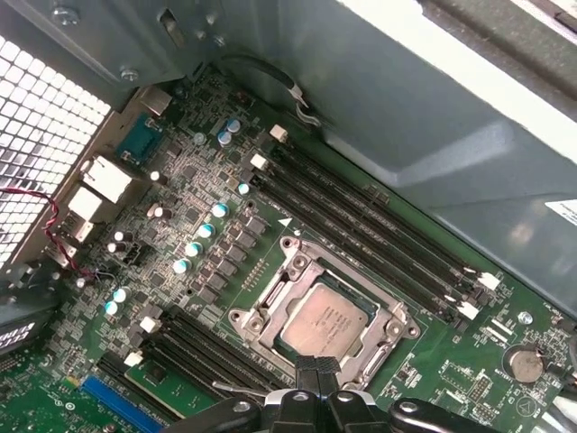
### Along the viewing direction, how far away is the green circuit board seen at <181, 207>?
about 22.2 cm

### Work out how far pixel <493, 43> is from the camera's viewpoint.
about 7.1 cm

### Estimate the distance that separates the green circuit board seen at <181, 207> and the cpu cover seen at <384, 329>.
about 14.4 cm

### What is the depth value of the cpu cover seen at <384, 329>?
about 21.3 cm

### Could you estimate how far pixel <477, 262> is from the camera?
about 21.7 cm

